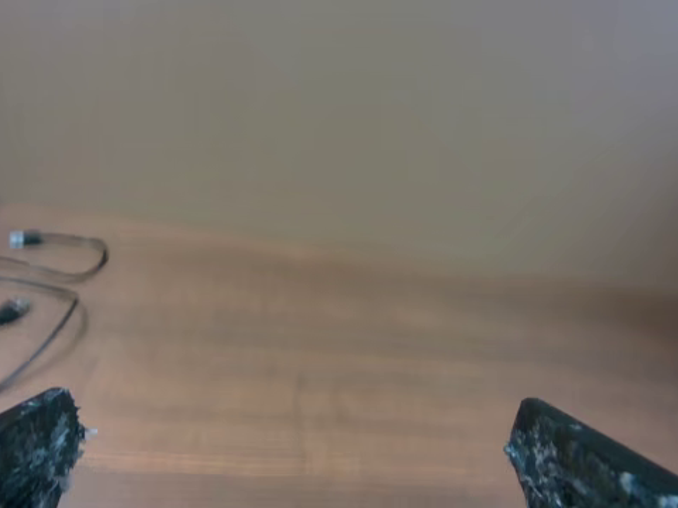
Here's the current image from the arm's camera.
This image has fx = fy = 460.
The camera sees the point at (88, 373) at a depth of 336 millimetres.
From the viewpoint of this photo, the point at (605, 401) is 476 millimetres away.
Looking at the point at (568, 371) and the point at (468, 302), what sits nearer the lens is the point at (568, 371).
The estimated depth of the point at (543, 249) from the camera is 724 millimetres.
